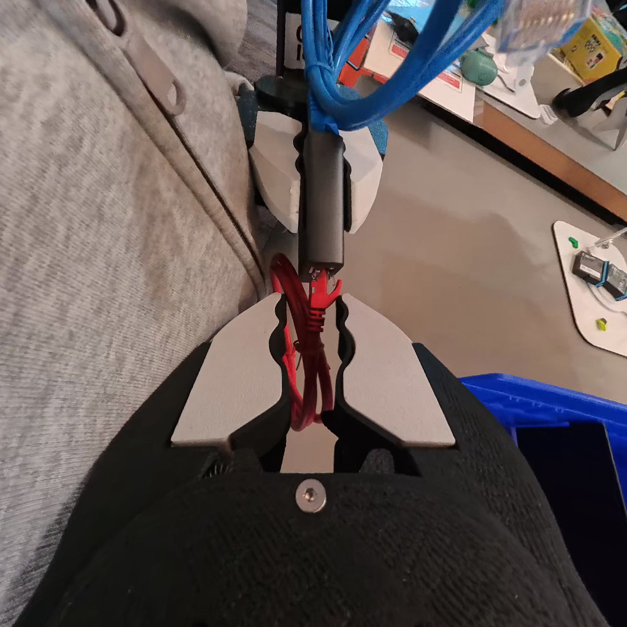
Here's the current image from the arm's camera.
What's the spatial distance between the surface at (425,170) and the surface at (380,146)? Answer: 11.9 in.
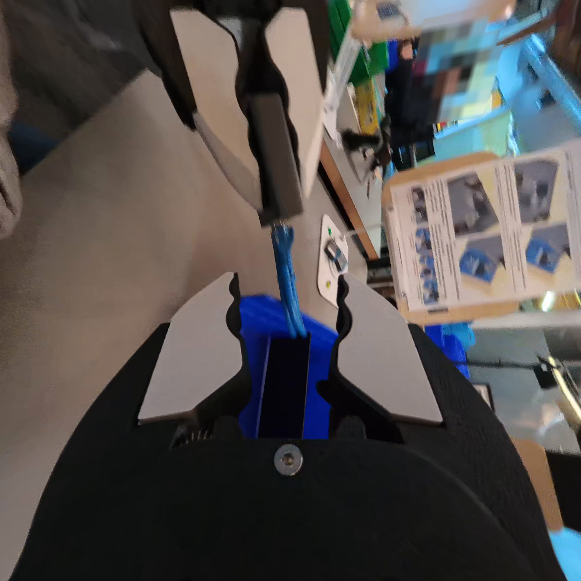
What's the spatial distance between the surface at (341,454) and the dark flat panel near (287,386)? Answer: 12.4 in.
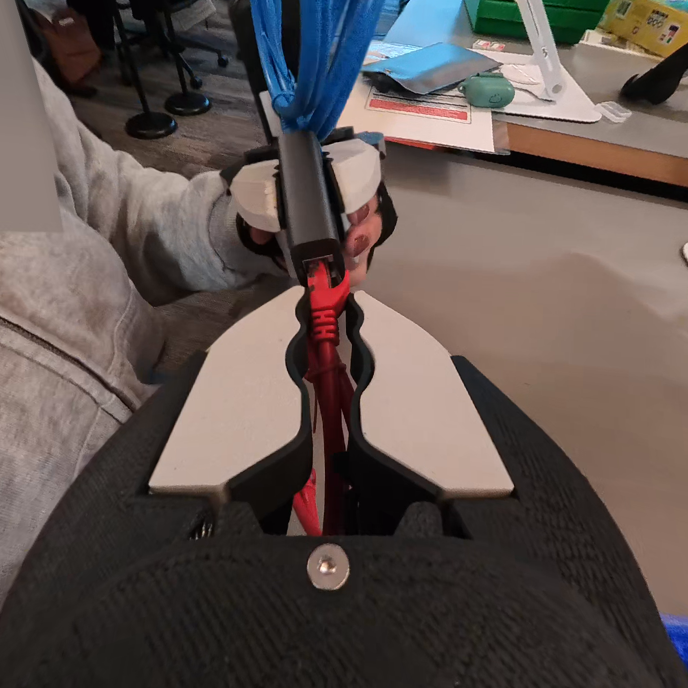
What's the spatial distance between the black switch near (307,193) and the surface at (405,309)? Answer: 8.0 in.
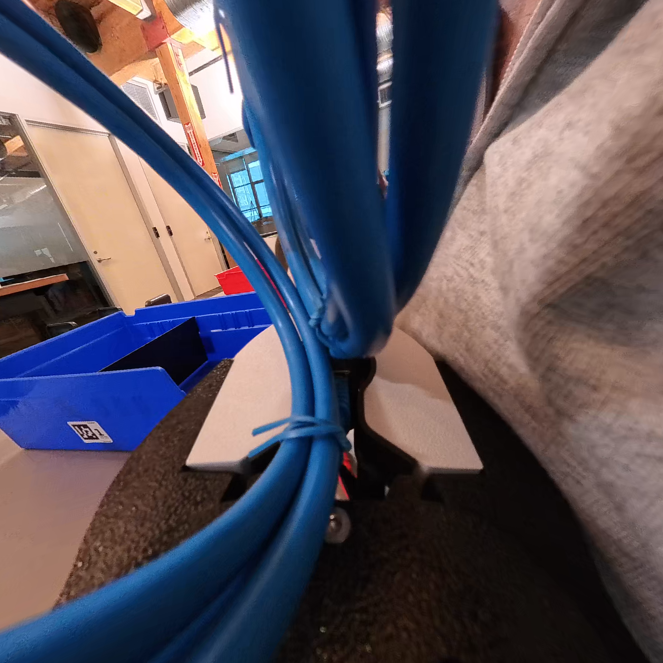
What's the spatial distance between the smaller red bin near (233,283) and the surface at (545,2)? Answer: 25.7 in.
